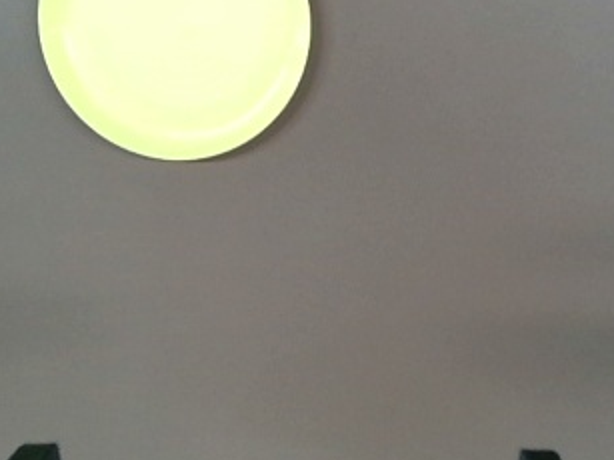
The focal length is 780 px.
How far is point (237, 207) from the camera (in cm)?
56.4
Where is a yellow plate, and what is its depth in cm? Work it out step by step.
Position in the image: (173, 5)
Edge pixels: (39, 21), (309, 21)
Size in pixels = 309 - 39 = 270 px
Real size ≈ 18.4 cm
Distance from the camera = focal length * real size / size in pixels = 780 * 18.4 / 270 = 53.2 cm
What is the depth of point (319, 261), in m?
0.571
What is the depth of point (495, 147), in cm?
55.3
